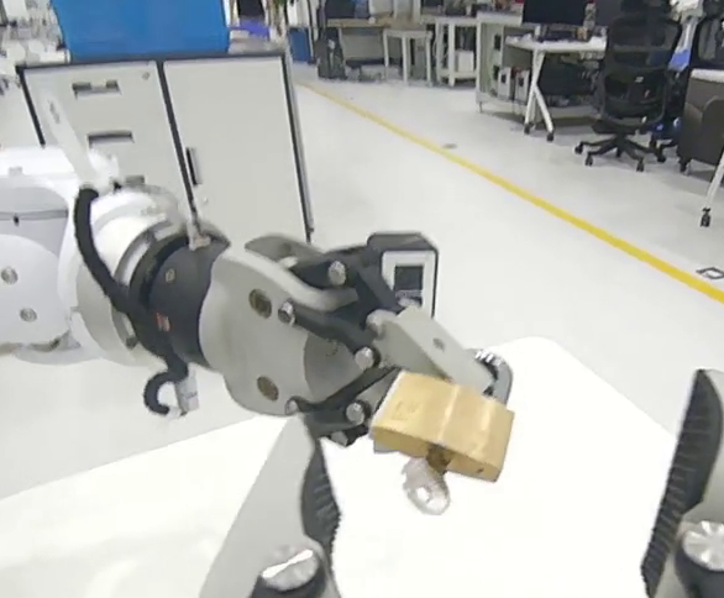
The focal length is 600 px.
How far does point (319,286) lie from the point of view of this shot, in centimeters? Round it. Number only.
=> 24
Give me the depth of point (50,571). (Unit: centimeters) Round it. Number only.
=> 48
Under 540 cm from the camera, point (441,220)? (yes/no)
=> yes
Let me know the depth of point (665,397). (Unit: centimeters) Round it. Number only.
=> 173
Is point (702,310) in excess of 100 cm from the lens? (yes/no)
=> yes
